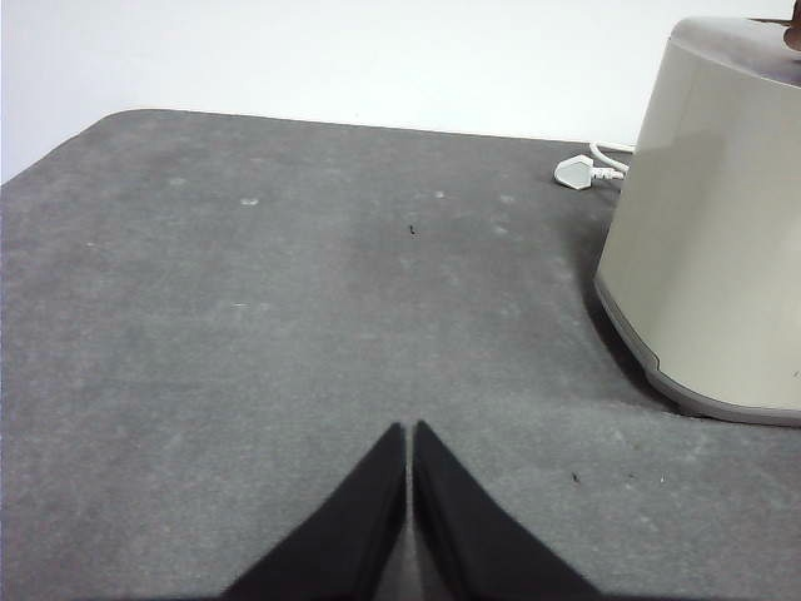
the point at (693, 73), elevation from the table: 0.165 m
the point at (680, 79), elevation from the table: 0.159 m
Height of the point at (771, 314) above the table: 0.078 m
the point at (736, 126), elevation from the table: 0.152 m
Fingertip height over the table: 0.120 m
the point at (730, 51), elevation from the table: 0.178 m
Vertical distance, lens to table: 0.212 m
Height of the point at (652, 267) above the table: 0.069 m
